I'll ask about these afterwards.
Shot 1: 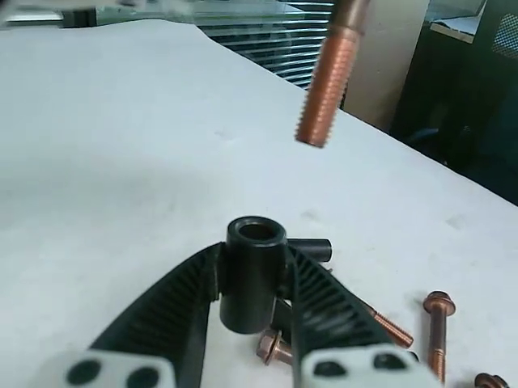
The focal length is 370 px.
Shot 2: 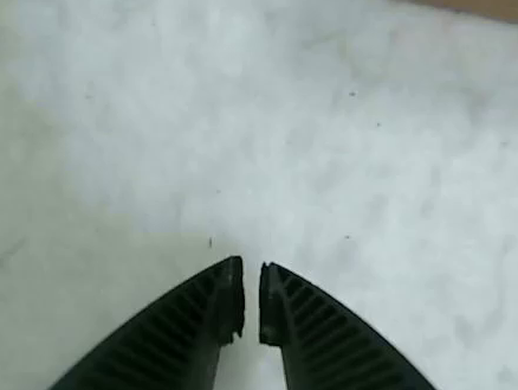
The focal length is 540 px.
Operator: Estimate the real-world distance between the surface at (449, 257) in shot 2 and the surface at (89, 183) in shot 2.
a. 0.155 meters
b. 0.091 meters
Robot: b
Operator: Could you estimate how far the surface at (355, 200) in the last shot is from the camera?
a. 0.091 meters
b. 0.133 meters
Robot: b
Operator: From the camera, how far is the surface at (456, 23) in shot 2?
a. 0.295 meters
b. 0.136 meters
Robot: b
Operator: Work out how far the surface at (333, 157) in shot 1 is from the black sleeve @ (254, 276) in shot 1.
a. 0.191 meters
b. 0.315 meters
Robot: b
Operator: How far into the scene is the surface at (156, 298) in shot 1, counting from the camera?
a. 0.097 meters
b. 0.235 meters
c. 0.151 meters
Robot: a
